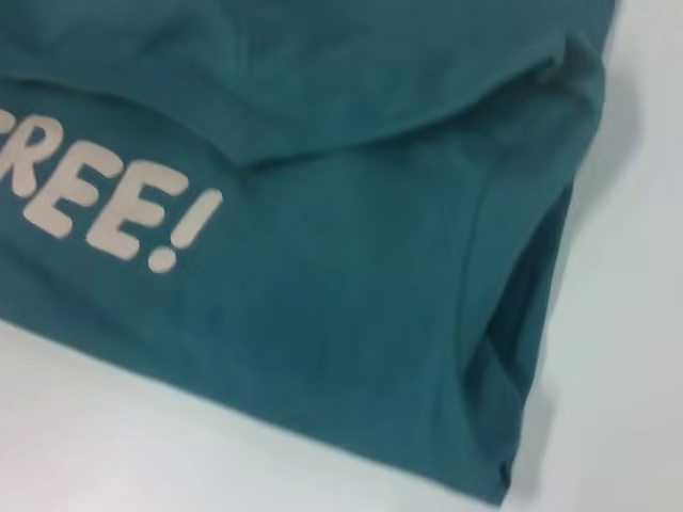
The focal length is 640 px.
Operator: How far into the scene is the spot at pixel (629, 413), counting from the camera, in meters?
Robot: Roughly 0.262 m from the viewpoint.
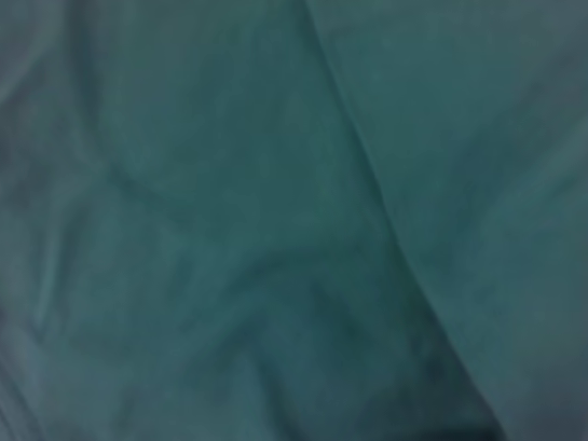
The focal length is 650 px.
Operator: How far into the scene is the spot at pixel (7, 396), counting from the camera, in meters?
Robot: Roughly 0.196 m from the viewpoint.
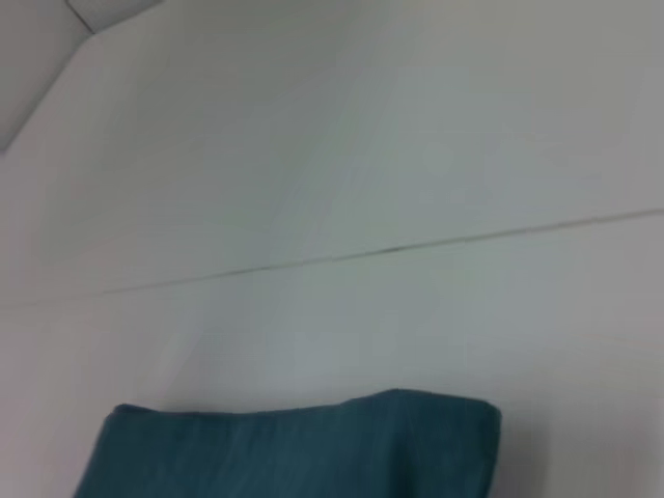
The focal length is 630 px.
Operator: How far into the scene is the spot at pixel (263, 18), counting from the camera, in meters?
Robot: Roughly 0.797 m from the viewpoint.
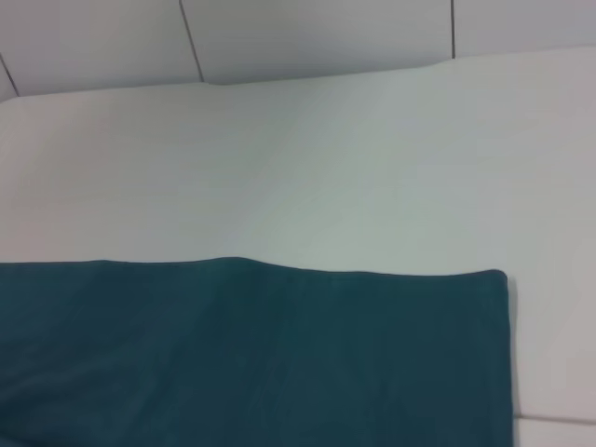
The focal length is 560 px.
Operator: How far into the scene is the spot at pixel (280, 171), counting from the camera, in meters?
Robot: Roughly 0.617 m from the viewpoint.
